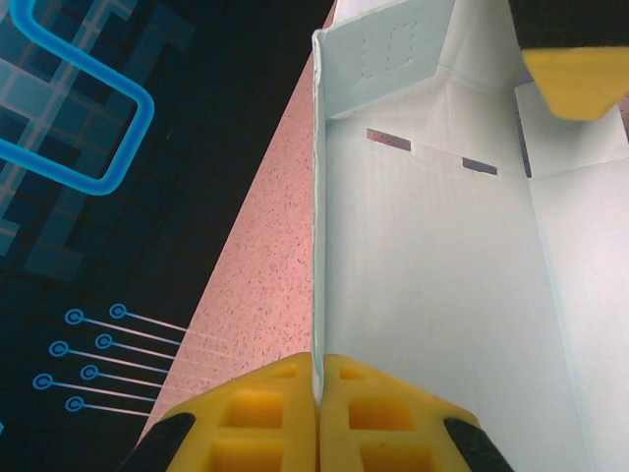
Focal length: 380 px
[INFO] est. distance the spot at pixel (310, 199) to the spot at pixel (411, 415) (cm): 32
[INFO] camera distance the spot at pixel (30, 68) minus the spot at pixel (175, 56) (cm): -7
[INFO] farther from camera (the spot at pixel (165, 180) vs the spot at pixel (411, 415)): spot at pixel (165, 180)
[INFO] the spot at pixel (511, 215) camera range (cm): 14
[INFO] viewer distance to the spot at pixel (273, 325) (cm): 34
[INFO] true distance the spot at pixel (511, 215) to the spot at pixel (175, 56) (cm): 43
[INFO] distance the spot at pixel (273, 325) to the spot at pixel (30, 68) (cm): 35
